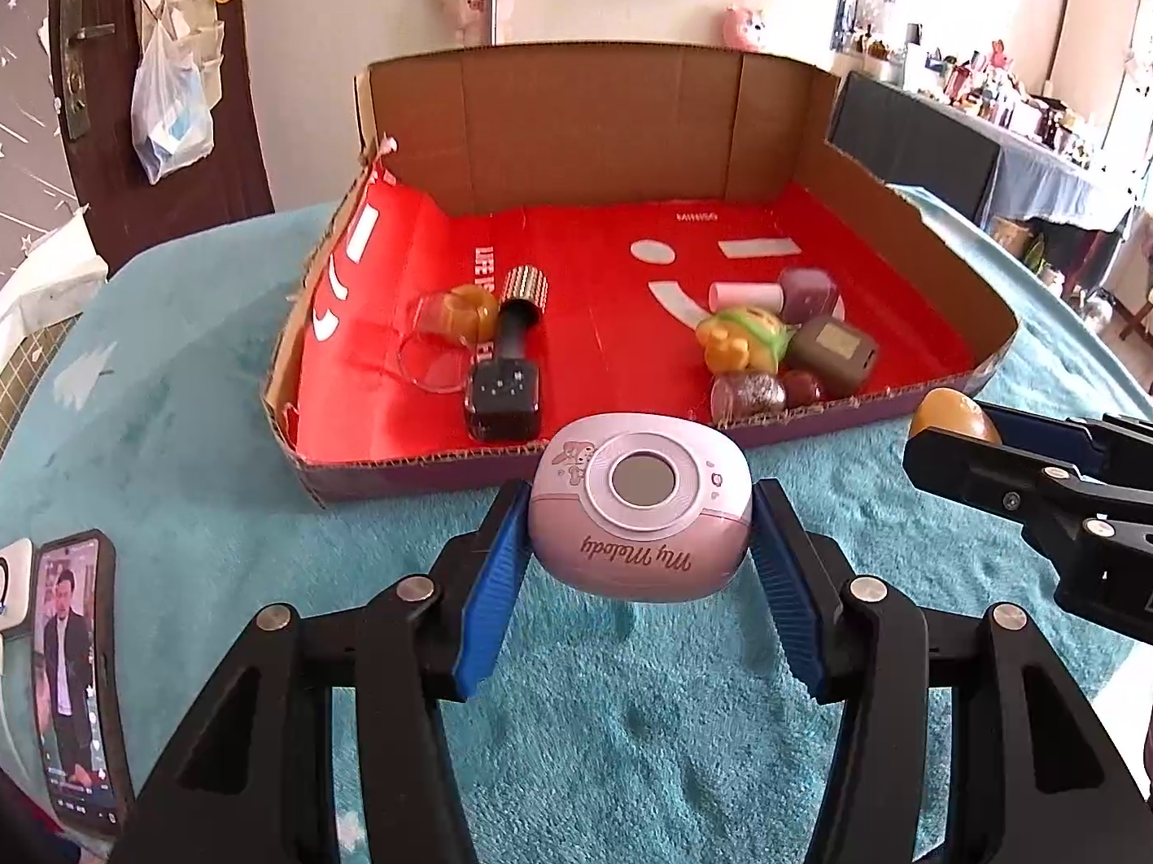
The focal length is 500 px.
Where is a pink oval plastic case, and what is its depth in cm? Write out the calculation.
Position in the image: (640, 503)
Edges: (532, 493), (750, 520)
Span in pixels = √((750 - 532)² + (520 - 493)²) = 220 px
Real span ≈ 4.8 cm
Depth = focal length × real span / span in pixels = 500 × 4.8 / 220 = 10.9 cm
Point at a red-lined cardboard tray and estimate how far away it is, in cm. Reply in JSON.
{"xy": [513, 164], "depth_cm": 35.9}
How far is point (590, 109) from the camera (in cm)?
34.4
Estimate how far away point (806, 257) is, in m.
0.372
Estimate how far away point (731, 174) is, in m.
0.408
